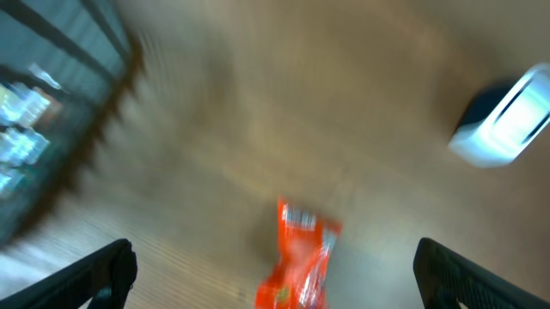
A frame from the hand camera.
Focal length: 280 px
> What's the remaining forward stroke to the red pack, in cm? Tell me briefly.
17.5 cm.
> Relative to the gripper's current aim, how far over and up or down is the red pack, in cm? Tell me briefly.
Go 2.0 cm to the right and 24.3 cm down.
